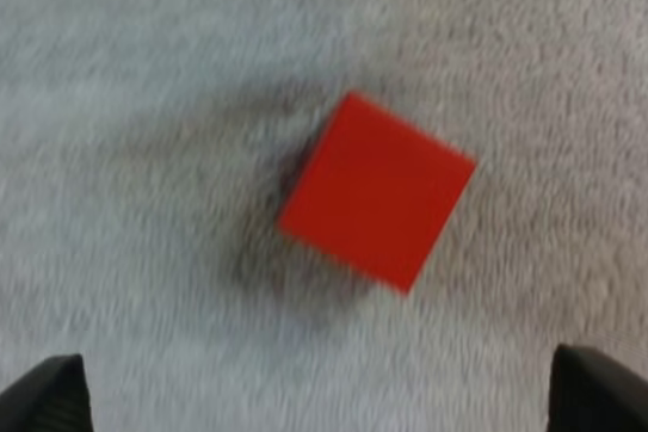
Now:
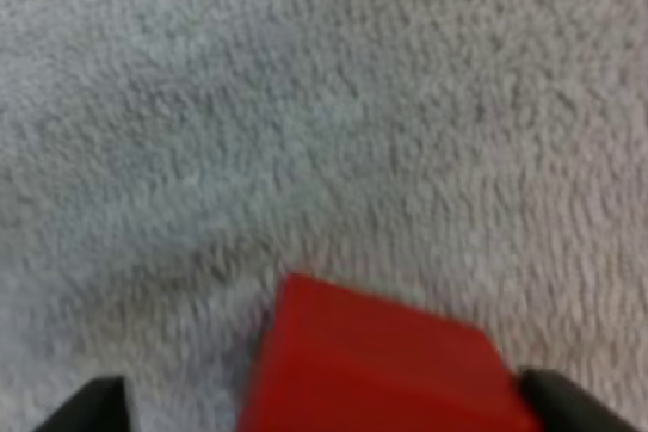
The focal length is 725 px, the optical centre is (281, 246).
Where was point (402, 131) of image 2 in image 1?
[405, 40]
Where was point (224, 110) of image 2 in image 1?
[309, 9]
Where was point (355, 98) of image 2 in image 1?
[382, 16]
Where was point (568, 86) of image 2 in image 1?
[497, 33]
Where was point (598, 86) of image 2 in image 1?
[513, 36]
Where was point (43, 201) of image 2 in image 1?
[195, 41]
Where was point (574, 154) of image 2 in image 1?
[497, 72]
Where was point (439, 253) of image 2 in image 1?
[416, 116]
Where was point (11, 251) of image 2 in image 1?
[169, 68]
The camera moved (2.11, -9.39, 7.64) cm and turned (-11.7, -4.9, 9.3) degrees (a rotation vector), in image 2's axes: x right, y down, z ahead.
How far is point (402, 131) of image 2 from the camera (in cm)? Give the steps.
Same point in image 1: (405, 40)
Lens distortion: small
With the camera's turn undone = (405, 40) rotated by (11.7, 4.9, -9.3) degrees = (432, -163)
Disparity in y = -163 − 131 = -294 px
Pixels from centre = -163 − 246 = -409 px
Depth = (focal length × move down − pixels from centre × move ahead) ÷ disparity = (725 × (-9.39) − (-409) × 7.64) ÷ (-294) = (-6807.75 − (-3124.76)) ÷ (-294) = -3682.99 ÷ (-294) = 12.5 cm
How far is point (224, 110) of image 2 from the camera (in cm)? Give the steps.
Same point in image 1: (309, 9)
Lens distortion: small
With the camera's turn undone = (309, 9) rotated by (11.7, 4.9, -9.3) degrees = (321, -177)
Disparity in y = -177 − 110 = -287 px
Pixels from centre = -177 − 246 = -423 px
Depth = (focal length × move down − pixels from centre × move ahead) ÷ disparity = (725 × (-9.39) − (-423) × 7.64) ÷ (-287) = (-6807.75 − (-3231.72)) ÷ (-287) = -3576.03 ÷ (-287) = 12.5 cm
